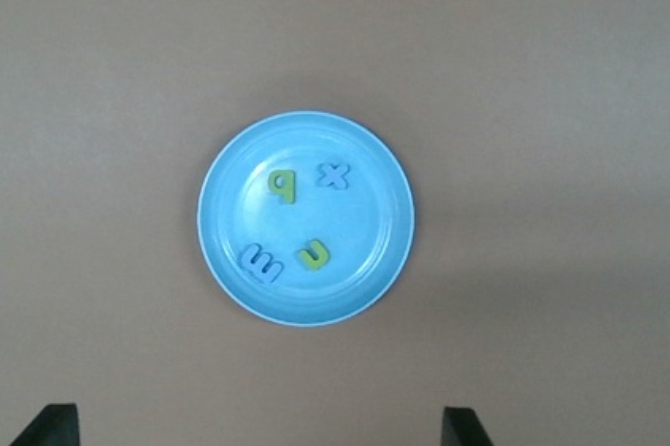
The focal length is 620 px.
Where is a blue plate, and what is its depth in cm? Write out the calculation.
Pixel: (305, 202)
Edges: (230, 142), (381, 294)
Size in pixels = sqrt((381 - 230)^2 + (294 - 142)^2) = 214 px
Physical size: about 19.9 cm
Depth = focal length * physical size / size in pixels = 620 * 19.9 / 214 = 57.7 cm
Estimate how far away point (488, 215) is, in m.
0.595
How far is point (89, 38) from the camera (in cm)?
58.0
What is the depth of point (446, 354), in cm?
60.4
